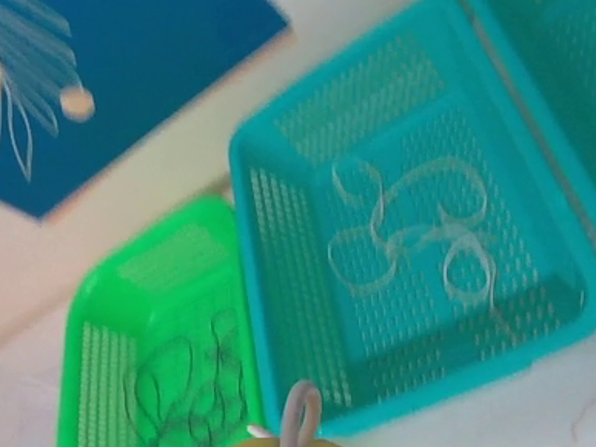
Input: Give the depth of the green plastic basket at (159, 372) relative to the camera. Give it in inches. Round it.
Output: 28in
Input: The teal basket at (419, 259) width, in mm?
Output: 258mm
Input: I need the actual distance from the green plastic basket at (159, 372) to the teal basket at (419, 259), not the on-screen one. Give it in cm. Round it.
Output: 34cm
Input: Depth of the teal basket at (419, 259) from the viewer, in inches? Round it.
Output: 22in
